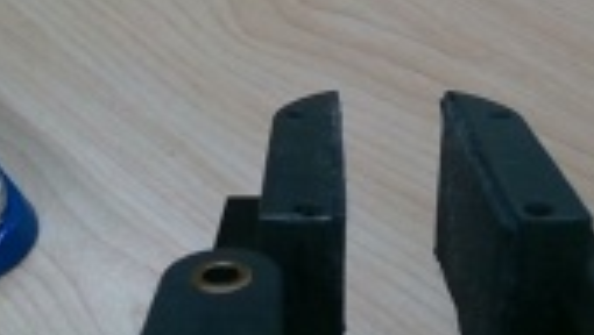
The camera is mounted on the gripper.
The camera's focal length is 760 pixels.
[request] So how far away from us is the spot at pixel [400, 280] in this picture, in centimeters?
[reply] About 19.6 centimeters from the camera.
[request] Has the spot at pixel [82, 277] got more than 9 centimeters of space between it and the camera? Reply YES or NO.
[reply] YES
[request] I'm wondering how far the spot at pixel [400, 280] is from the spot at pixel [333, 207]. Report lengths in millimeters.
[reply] Looks like 125 millimeters.
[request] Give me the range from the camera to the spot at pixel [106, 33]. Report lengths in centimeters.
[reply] Roughly 26.0 centimeters from the viewpoint.
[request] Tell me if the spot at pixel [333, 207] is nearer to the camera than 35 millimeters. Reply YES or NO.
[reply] NO
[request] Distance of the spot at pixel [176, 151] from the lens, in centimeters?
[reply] Roughly 22.6 centimeters from the viewpoint.
